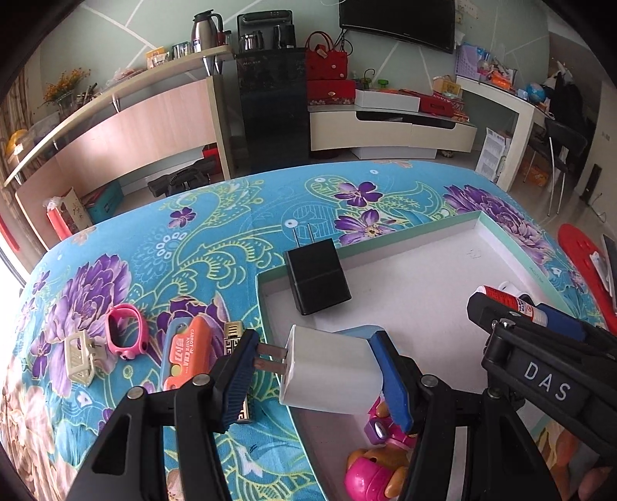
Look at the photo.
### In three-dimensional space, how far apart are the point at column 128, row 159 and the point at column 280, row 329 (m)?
approx. 1.509m

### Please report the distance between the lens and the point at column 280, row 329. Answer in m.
approx. 0.189m

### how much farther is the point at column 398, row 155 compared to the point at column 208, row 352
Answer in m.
approx. 1.209m

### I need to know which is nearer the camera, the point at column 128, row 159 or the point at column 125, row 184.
the point at column 128, row 159

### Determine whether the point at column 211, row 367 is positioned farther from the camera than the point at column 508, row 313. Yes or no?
yes

